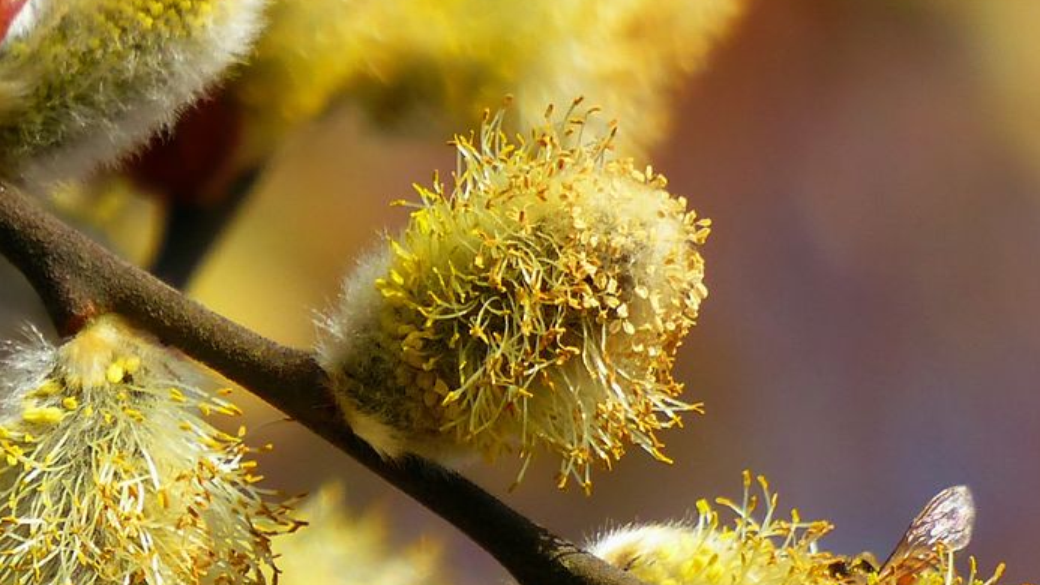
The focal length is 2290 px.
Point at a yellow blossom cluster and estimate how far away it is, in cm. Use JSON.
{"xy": [524, 306], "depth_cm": 11.1}
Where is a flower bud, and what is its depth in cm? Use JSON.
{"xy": [113, 548], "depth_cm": 11.5}
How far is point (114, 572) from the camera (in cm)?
11.4
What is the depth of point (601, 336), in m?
0.113
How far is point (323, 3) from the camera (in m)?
0.146
